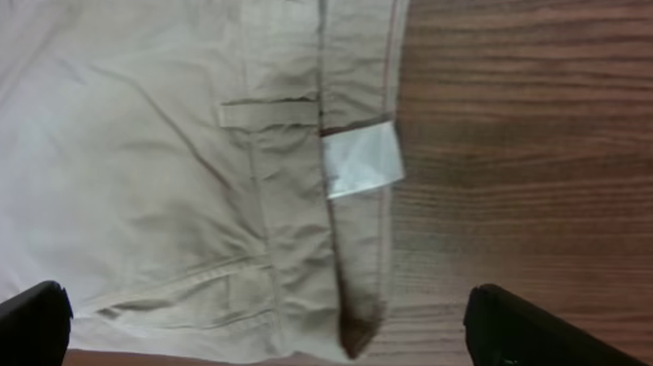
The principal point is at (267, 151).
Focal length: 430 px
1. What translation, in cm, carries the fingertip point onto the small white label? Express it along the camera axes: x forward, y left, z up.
(15.1, -5.6, 3.1)
